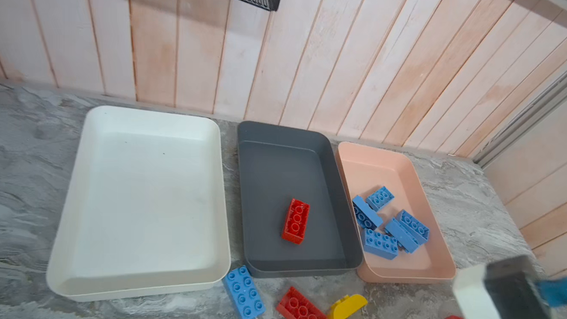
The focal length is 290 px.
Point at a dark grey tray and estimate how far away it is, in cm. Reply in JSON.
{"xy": [287, 162], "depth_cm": 55.6}
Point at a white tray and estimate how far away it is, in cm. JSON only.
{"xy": [142, 238], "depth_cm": 38.3}
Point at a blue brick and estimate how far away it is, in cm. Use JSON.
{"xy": [238, 283], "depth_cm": 37.6}
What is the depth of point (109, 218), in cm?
38.2
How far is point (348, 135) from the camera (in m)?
0.711
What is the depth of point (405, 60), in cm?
58.5
